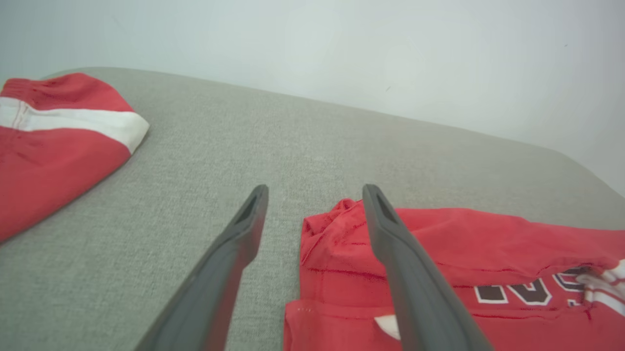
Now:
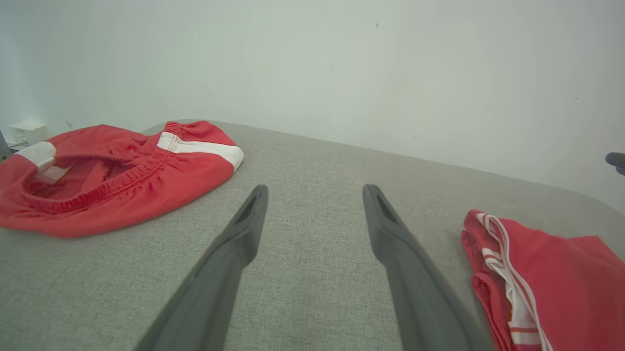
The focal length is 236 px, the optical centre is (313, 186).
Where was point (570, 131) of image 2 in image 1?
[553, 82]
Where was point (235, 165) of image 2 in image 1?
[131, 144]
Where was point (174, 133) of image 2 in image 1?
[19, 99]
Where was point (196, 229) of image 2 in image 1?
[55, 266]
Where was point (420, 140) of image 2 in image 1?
[394, 91]
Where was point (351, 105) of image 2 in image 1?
[313, 45]
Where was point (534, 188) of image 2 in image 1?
[516, 150]
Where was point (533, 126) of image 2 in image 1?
[517, 75]
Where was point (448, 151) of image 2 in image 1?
[424, 104]
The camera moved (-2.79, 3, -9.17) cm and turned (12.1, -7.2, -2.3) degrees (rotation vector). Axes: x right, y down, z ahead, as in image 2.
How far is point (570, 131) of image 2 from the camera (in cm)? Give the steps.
Match in image 1: (553, 82)
Lens distortion: too large to triangulate
Depth ≈ 61.0 cm
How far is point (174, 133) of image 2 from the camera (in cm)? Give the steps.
Match in image 1: (19, 99)
Lens distortion: too large to triangulate
Depth ≈ 30.0 cm
